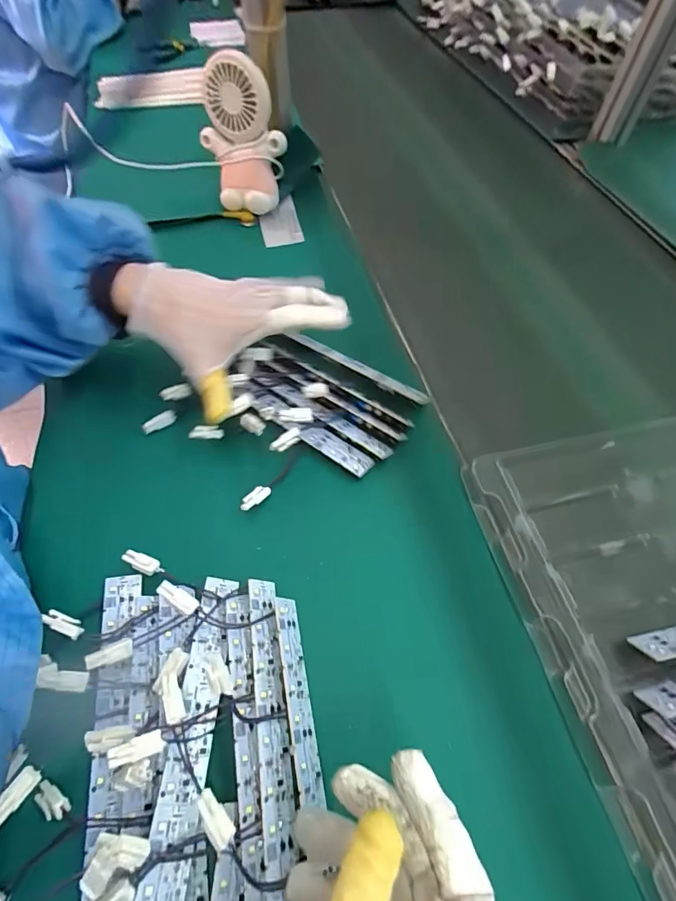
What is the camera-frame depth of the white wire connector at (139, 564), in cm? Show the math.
Edges: (122, 554), (161, 572)
Physical span across the line of sight ≈ 3.1 cm
Apparent span = √((161 - 122)² + (572 - 554)²) = 43 px
Focal length ≈ 430 px
Depth = focal length · physical span / apparent span = 430 · 3.1 / 43 = 31.0 cm
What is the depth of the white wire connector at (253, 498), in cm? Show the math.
Edges: (240, 510), (269, 486)
Physical span across the line of sight ≈ 3.0 cm
Apparent span = √((269 - 240)² + (510 - 486)²) = 38 px
Depth = focal length · physical span / apparent span = 430 · 3.0 / 38 = 33.9 cm
